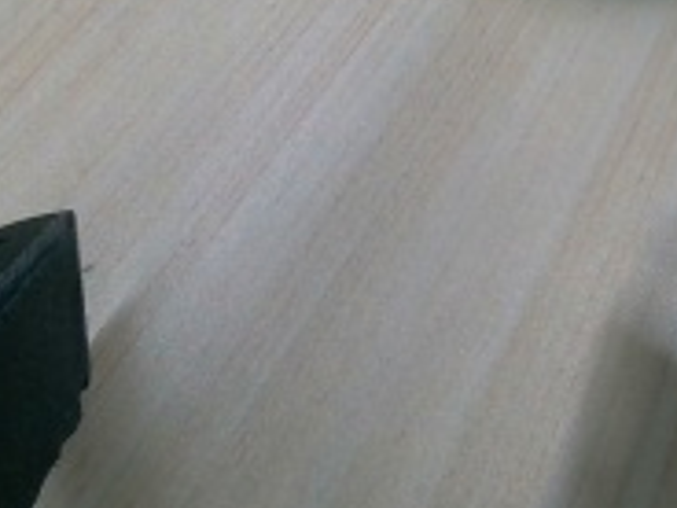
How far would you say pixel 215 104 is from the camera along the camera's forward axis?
0.123 meters

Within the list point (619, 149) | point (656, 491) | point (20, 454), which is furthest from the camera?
point (619, 149)

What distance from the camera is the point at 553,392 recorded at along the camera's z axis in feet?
0.345

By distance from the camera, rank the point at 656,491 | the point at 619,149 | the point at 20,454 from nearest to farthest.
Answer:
the point at 20,454 → the point at 656,491 → the point at 619,149

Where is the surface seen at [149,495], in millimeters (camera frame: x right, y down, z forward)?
(-23, 29, 99)

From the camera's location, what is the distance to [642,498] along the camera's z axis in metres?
0.100

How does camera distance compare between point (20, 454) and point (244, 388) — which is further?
point (244, 388)

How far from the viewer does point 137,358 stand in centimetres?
10.6

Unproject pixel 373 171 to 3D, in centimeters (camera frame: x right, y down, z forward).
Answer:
(0.5, -1.2, 11.8)

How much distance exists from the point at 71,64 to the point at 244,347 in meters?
0.056

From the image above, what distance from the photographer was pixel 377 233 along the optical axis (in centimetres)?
11.4

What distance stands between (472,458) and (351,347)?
0.82 inches

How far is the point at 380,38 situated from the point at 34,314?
7.5cm

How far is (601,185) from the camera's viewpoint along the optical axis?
11.8 cm

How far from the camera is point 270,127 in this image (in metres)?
0.121

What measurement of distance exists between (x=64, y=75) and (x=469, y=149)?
6.5 cm

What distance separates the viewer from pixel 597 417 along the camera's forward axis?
0.104 meters

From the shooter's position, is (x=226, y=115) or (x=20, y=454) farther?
(x=226, y=115)

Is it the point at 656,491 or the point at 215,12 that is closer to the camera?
the point at 656,491

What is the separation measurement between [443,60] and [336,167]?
0.026 metres

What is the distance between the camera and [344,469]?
101 mm

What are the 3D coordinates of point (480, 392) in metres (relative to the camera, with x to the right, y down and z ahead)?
(0.018, 0.018, 0.105)
